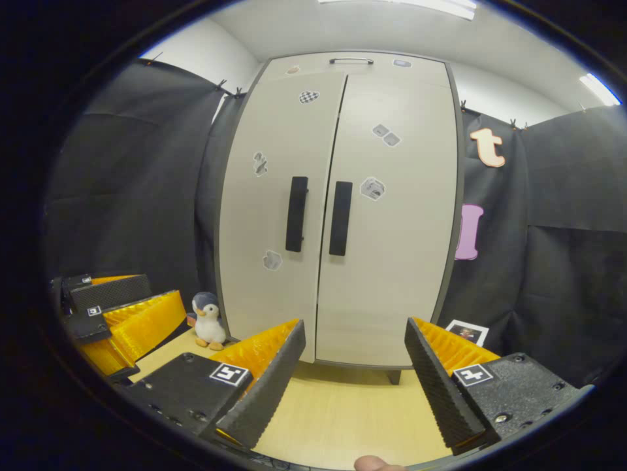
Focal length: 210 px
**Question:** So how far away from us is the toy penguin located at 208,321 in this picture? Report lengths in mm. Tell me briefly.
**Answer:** Approximately 560 millimetres.

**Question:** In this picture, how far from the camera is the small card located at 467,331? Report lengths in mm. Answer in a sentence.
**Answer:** Its depth is about 544 millimetres.

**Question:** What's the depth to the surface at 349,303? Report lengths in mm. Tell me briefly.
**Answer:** About 392 millimetres from the camera.

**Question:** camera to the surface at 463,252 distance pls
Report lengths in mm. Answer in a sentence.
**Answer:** It's about 821 millimetres away.

